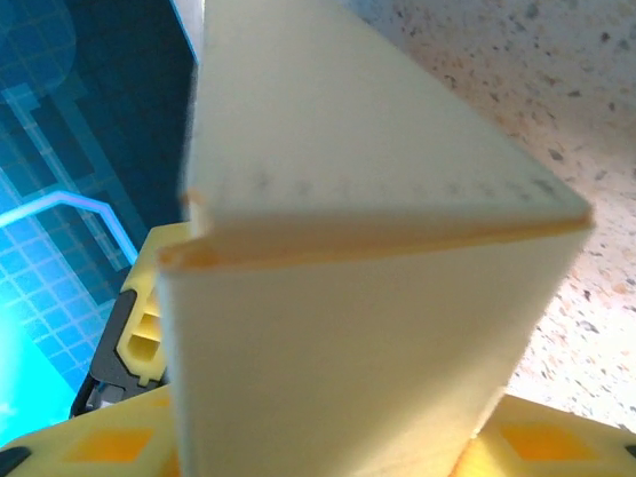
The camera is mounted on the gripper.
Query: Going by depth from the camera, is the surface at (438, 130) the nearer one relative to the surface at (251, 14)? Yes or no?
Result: Yes
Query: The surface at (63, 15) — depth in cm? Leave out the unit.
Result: 57.1
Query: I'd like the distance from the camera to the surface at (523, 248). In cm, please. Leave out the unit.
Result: 4.7
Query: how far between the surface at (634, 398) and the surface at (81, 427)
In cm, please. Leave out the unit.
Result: 14.1
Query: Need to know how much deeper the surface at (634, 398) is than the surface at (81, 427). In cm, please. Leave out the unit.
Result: 5.8
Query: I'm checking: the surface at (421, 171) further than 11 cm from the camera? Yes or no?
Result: No
